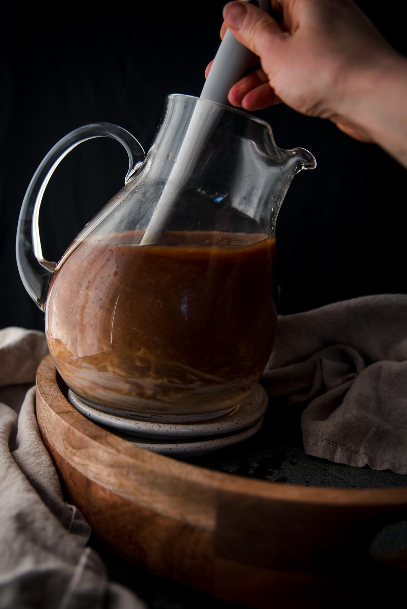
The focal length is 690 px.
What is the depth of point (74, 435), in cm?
44.3
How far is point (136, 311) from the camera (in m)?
0.449
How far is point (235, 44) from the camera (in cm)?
47.4
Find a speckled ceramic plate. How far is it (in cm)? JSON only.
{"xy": [183, 429], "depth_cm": 47.5}
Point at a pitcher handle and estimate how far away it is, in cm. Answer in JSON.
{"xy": [34, 197], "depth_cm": 53.2}
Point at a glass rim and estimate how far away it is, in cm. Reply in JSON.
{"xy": [222, 105], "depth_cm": 46.6}
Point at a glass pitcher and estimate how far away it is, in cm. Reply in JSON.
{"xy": [170, 282], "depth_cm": 44.9}
